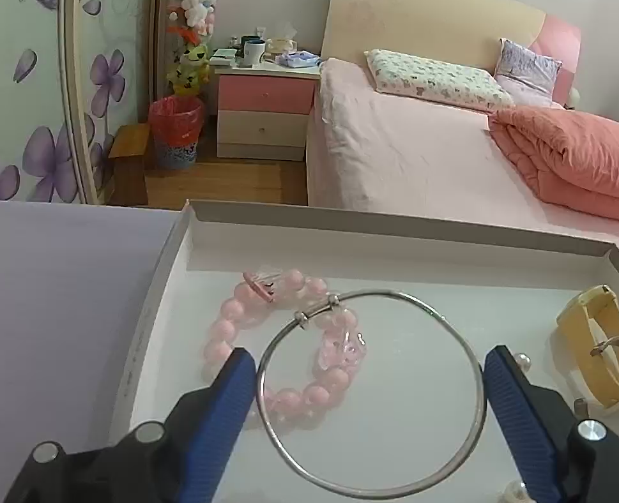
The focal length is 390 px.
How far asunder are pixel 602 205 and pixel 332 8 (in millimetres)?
1483

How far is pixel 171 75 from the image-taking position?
170.5cm

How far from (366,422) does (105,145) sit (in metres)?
1.63

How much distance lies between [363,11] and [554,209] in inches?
52.48

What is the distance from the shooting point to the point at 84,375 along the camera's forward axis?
167 mm

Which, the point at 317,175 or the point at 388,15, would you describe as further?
the point at 388,15

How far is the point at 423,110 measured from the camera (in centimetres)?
142.4

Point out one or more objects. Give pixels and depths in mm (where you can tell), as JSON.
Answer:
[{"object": "lilac cloth", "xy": [3, 325]}, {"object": "pink bead bracelet", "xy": [287, 402]}, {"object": "white tray", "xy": [399, 229], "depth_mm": 243}, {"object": "yellow watch", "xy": [577, 333], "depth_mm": 189}, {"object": "thin silver bangle", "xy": [370, 393]}]

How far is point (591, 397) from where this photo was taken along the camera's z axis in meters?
0.17

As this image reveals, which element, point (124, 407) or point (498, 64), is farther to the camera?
point (498, 64)

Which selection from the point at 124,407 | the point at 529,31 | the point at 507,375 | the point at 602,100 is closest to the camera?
the point at 507,375

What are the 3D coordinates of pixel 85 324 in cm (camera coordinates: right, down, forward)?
(-12.5, 3.9, 19.0)

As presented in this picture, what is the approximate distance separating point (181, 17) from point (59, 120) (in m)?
0.82

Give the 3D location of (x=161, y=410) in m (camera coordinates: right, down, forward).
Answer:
(-0.068, 0.069, 0.157)

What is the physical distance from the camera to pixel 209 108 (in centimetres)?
181.4

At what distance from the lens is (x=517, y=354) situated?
0.19 m

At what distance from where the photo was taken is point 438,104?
151.0 centimetres

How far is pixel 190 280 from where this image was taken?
0.22 metres
